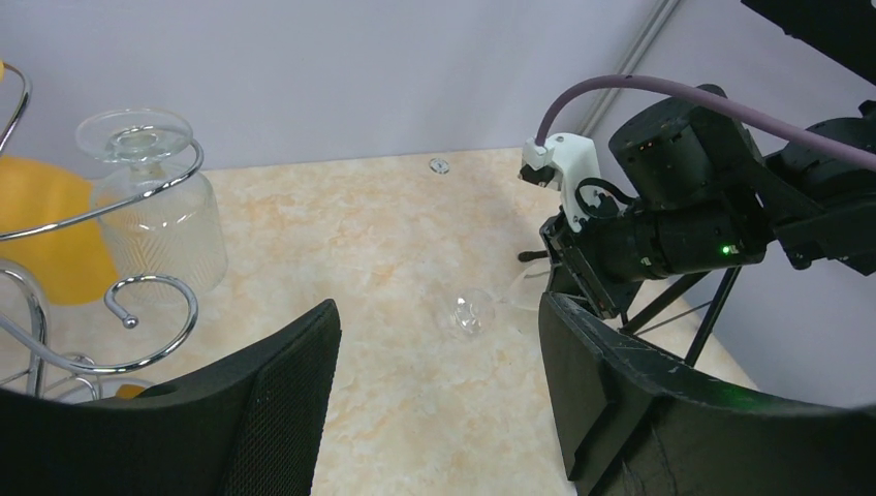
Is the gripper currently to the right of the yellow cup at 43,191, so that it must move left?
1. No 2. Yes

2. Yes

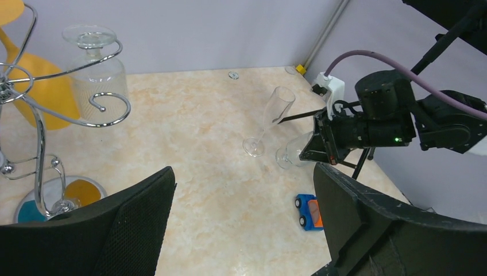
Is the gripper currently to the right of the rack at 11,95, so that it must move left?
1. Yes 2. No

1. Yes

